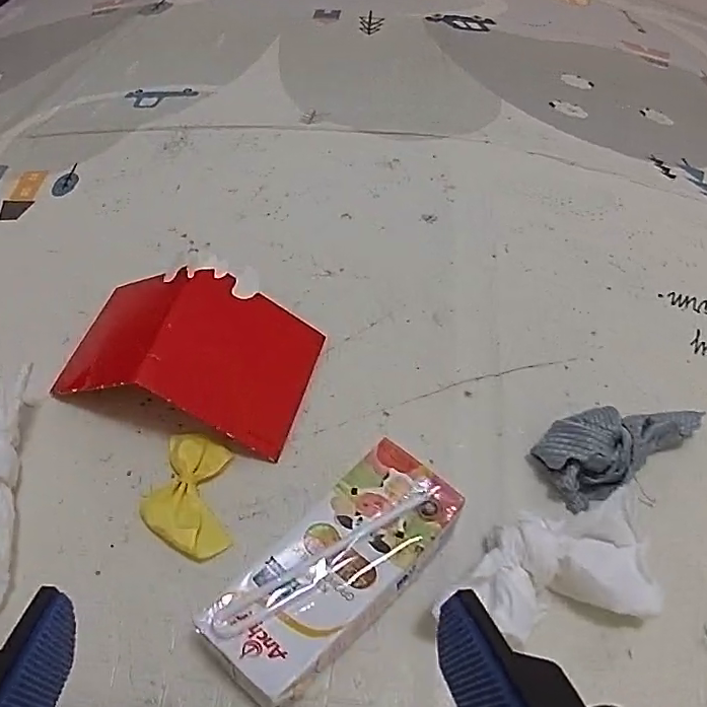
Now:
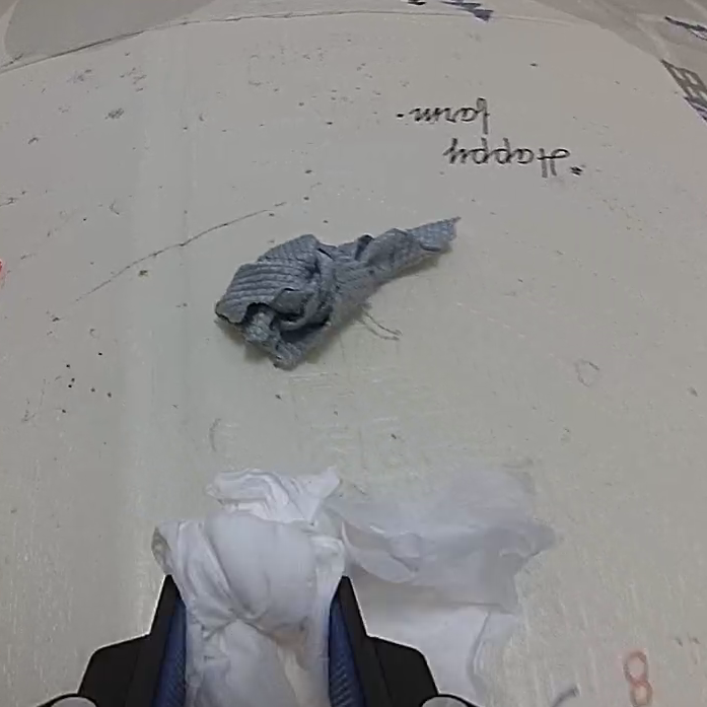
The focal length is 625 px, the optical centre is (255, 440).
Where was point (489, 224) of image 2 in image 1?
out of view
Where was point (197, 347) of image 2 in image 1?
[510, 476]
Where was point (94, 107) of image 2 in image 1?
[406, 202]
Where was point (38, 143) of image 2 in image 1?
[351, 221]
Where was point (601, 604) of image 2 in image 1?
out of view
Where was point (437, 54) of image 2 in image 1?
[687, 238]
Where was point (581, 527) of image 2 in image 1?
out of view
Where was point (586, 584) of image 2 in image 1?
out of view
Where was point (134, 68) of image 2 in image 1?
[440, 173]
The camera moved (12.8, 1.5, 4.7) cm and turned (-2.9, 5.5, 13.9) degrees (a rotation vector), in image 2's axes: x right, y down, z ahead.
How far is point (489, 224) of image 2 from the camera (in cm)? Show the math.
Same point in image 1: out of view, so can't triangulate
Depth ≈ 29.3 cm
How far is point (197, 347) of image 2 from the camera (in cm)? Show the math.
Same point in image 1: (510, 476)
Lens distortion: too large to triangulate
Depth ≈ 27.1 cm
